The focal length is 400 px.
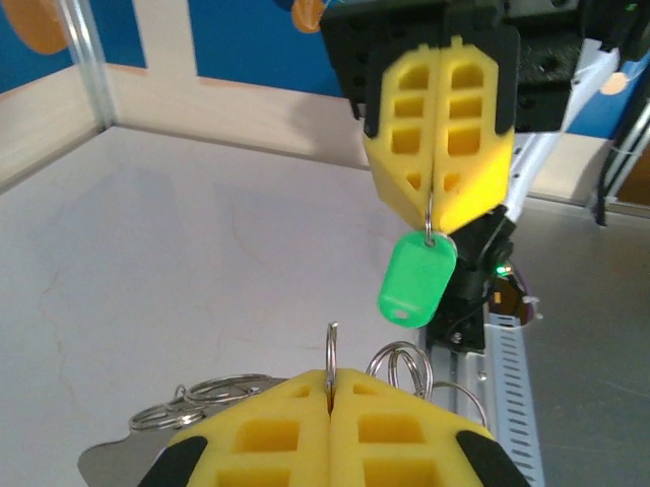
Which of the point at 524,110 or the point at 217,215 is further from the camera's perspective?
the point at 217,215

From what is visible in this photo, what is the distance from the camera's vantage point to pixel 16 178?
2.378 feet

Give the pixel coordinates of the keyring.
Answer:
[331, 350]

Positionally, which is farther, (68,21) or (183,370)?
(68,21)

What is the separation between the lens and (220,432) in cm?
6.6

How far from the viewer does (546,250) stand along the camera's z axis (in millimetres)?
629

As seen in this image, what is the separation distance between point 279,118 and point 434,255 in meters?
0.728

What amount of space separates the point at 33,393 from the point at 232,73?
617 millimetres

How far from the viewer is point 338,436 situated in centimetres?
6.3

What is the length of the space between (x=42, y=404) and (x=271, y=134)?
0.605 metres

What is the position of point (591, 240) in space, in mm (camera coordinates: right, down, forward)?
(439, -3, 653)

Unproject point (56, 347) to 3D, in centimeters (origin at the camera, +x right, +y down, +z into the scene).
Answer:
(-30.7, 11.9, 45.0)

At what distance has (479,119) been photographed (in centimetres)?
13.2

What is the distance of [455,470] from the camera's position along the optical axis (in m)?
0.055

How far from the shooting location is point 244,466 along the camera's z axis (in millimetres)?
59

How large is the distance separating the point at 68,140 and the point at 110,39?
224 mm

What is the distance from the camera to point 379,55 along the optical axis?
14.9 centimetres

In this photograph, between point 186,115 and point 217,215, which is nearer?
point 217,215
